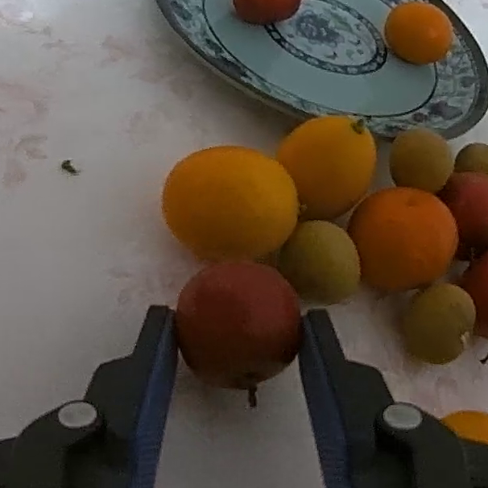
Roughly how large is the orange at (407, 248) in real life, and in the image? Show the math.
Real size ≈ 3.2 cm
Opposite edges: (390, 188), (419, 287)
Apparent size = √((419 − 390)² + (287 − 188)²) = 103 px
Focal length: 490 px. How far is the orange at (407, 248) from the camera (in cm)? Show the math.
Depth = focal length × real size / apparent size = 490 × 3.2 / 103 = 15.2 cm
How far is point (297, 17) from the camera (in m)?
0.23
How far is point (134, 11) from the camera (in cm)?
21.3
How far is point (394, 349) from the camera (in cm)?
14.6
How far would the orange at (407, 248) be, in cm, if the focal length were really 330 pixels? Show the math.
Depth = focal length × real size / apparent size = 330 × 3.2 / 103 = 10.3 cm
